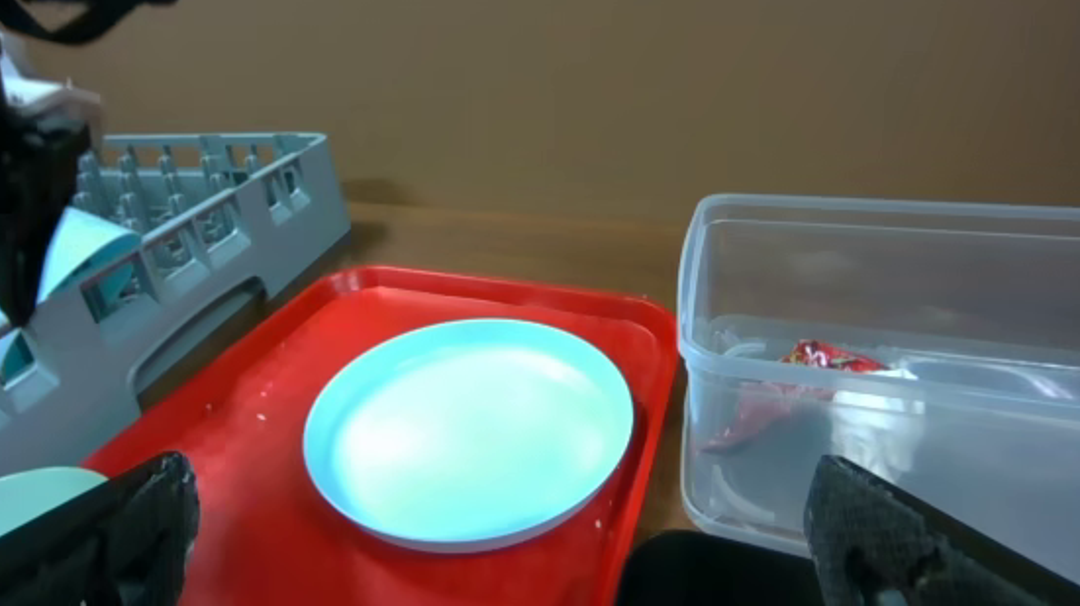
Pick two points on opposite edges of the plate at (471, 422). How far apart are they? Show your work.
Physical size ≈ 18.0 cm
Edges: (304, 436), (630, 436)
Size in pixels = 630 − 304 = 326 px
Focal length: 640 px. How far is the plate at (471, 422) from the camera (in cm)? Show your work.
Distance from the camera = focal length × physical size ÷ size in pixels = 640 × 18.0 ÷ 326 = 35.3 cm
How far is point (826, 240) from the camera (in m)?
0.381
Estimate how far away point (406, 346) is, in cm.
43.0
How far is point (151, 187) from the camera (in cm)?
65.3
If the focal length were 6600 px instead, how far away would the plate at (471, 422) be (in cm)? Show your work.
Distance from the camera = focal length × physical size ÷ size in pixels = 6600 × 18.0 ÷ 326 = 364.4 cm
